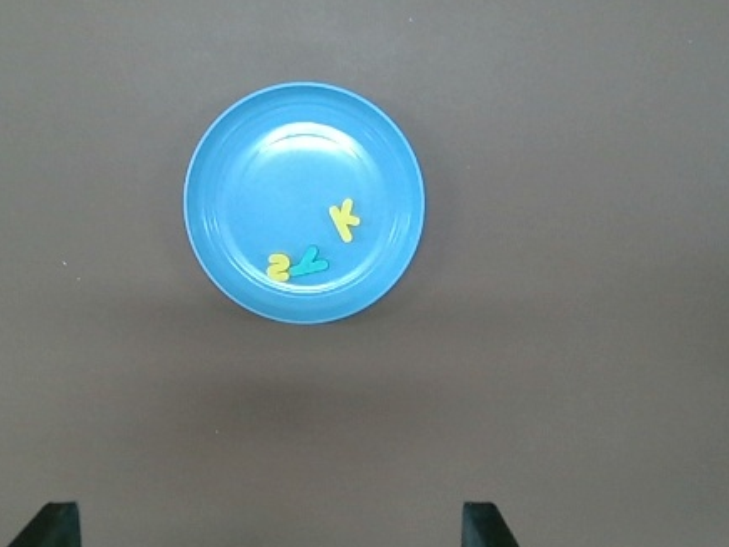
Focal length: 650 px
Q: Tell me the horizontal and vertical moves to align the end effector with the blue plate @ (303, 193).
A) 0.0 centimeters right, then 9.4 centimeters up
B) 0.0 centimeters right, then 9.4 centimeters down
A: A
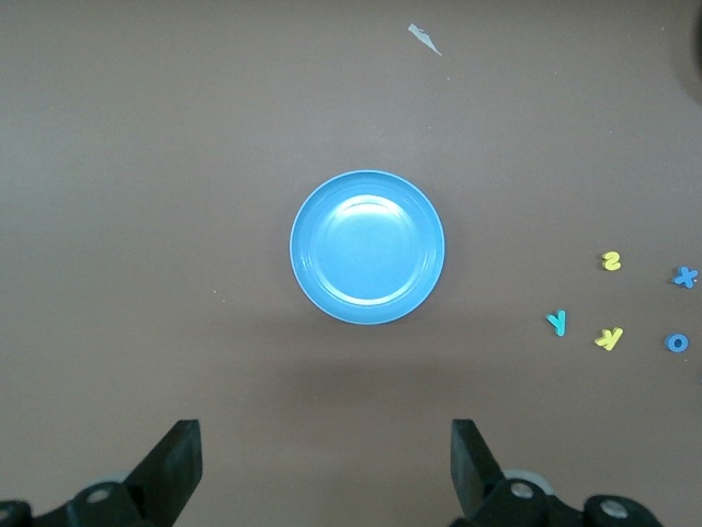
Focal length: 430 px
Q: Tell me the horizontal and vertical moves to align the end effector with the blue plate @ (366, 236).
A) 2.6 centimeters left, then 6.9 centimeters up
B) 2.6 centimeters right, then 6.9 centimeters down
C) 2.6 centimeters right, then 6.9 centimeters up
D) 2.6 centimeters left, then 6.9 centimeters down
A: C
